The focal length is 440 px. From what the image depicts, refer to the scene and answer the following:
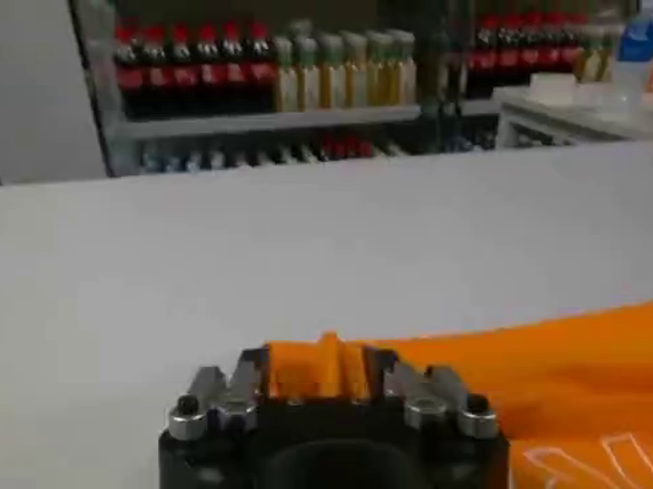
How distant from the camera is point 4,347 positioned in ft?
0.891

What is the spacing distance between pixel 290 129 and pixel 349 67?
321 millimetres

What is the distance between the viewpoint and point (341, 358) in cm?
25.6

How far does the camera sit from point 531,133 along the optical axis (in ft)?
4.868

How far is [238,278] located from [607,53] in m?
1.600

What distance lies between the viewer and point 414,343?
27.4cm

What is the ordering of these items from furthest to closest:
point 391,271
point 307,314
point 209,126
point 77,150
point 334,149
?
point 77,150, point 334,149, point 209,126, point 391,271, point 307,314

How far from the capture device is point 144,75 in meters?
1.169

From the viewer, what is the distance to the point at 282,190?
0.532m

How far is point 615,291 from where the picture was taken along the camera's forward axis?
341 millimetres

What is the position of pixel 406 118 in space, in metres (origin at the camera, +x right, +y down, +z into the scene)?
(0.259, -0.414, 1.475)

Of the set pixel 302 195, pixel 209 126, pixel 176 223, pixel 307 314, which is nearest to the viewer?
pixel 307 314

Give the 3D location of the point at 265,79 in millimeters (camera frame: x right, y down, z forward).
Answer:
(-177, -474, 1251)

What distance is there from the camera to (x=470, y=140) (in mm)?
1549

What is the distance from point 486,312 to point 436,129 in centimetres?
109.3

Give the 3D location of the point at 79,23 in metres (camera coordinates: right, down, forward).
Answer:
(-0.590, -0.528, 1.001)

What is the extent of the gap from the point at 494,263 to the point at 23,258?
418 millimetres

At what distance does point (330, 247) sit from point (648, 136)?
0.706m

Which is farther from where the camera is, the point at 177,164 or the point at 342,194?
the point at 177,164

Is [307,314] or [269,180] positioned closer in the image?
[307,314]

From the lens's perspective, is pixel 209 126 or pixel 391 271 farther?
pixel 209 126

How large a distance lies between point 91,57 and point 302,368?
1.122 meters

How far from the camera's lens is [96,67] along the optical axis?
1.076 metres
